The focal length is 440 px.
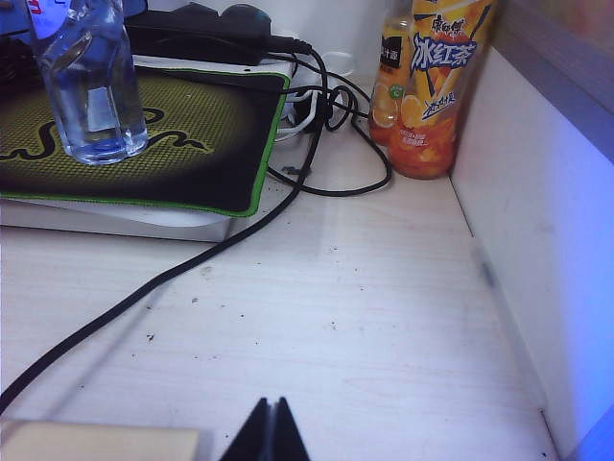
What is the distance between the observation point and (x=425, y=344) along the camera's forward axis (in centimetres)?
28.4

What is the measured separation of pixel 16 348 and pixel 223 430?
0.452 feet

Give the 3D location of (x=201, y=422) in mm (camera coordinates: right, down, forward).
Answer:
(-59, 103, 234)

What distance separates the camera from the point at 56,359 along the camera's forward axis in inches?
10.02

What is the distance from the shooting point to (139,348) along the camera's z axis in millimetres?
268

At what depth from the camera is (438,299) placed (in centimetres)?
31.7

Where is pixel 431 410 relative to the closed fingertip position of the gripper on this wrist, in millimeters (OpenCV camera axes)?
(76, 65, 152)

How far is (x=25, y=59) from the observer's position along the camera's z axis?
45.4 cm

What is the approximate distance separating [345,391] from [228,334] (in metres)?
0.082

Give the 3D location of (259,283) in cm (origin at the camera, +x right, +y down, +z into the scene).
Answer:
(-3.9, 4.0, 31.7)

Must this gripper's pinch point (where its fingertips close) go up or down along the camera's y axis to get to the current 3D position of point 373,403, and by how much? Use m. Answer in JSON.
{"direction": "down", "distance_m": 0.062}

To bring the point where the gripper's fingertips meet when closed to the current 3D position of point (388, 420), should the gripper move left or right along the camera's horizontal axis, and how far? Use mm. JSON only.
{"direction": "right", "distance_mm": 51}

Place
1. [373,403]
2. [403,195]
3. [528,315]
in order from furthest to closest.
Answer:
[403,195] → [528,315] → [373,403]

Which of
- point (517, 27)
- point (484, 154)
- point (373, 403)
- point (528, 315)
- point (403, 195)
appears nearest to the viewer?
point (373, 403)

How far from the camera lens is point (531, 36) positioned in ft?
0.995

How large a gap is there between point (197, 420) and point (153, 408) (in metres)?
0.025

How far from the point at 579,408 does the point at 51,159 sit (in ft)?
1.172

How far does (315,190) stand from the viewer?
41.7cm

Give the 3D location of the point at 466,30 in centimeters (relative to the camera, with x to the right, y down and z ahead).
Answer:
(12.6, -16.3, 35.9)

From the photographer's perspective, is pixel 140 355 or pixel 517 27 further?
pixel 517 27

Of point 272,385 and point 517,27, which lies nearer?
point 272,385

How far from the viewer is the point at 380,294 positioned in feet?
1.041

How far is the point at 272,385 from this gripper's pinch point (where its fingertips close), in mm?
167

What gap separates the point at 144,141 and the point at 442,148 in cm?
27.5

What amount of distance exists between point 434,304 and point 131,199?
0.216 m

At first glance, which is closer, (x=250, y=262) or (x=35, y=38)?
(x=35, y=38)

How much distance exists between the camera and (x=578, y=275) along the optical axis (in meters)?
0.231
